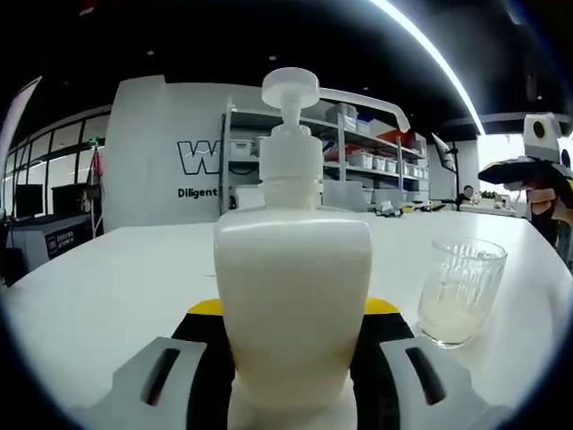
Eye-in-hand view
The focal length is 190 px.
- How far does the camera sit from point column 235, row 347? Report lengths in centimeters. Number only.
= 6.8
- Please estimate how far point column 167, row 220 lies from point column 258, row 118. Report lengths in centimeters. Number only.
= 169.4
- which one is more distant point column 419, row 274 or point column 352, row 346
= point column 419, row 274
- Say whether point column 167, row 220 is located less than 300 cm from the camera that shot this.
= Yes
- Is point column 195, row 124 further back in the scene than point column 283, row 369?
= Yes
